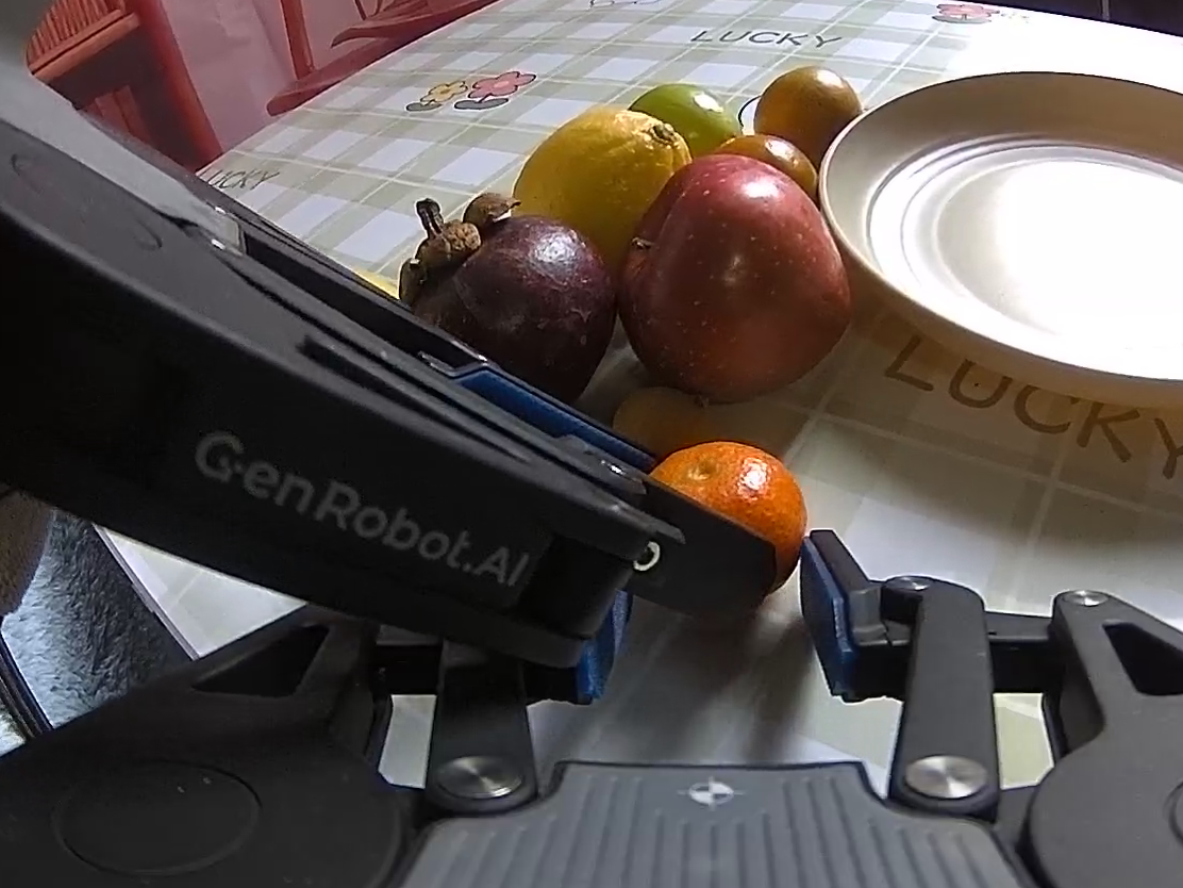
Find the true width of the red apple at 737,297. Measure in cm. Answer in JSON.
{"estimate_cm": 5.8}
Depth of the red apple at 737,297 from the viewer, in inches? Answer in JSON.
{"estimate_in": 7.3}
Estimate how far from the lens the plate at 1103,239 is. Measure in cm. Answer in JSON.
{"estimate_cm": 24.7}
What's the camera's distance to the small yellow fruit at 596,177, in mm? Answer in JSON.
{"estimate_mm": 228}
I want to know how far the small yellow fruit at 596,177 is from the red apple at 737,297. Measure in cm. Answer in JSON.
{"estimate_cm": 6.9}
